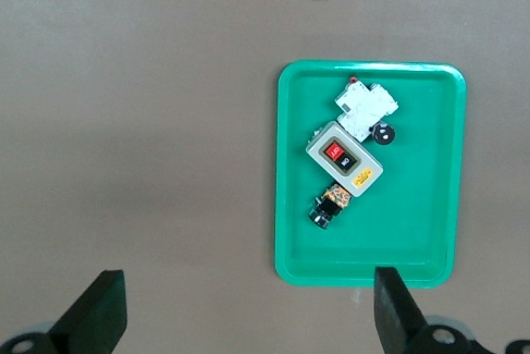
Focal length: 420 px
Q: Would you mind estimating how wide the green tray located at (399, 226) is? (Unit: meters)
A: 0.262 meters
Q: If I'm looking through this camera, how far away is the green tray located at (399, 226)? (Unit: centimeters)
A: 63.3 centimeters
